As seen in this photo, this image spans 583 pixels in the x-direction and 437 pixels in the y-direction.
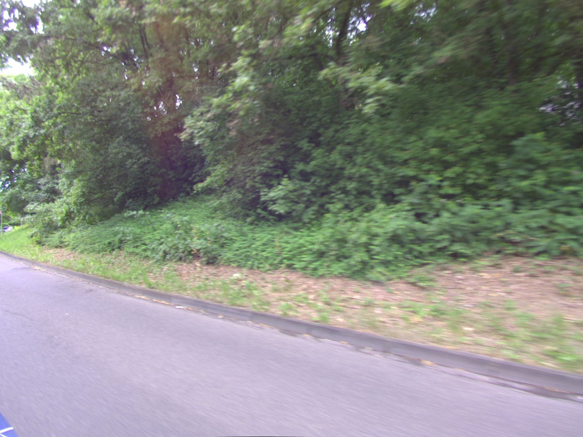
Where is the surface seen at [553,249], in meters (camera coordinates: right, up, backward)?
(3.57, -0.42, -5.27)

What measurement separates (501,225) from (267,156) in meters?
4.51

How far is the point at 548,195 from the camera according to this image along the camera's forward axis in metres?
5.84

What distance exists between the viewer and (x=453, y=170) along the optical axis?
6255 millimetres

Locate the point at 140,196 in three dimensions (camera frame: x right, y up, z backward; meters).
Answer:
(-6.50, 0.90, -15.21)

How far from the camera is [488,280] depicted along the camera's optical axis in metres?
5.04

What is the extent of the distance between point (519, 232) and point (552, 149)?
1.60 m

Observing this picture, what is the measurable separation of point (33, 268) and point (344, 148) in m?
10.8

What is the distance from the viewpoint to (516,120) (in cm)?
621

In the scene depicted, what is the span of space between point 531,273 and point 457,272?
33.6 inches

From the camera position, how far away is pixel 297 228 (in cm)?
763

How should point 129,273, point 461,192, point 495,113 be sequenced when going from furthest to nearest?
point 129,273 → point 461,192 → point 495,113

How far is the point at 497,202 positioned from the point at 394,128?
226cm

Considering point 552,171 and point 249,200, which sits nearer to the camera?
point 552,171

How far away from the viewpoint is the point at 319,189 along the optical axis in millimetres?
8431

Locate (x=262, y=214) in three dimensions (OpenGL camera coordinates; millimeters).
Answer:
(-746, 94, -9238)

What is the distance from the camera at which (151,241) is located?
9854 millimetres

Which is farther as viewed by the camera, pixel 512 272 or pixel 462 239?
pixel 462 239

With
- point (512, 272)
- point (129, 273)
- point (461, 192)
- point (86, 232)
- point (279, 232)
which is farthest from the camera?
point (86, 232)

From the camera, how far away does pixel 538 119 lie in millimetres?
5840

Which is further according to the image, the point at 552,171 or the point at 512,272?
the point at 552,171

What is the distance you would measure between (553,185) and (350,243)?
3.14 metres

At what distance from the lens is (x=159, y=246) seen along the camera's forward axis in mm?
9158
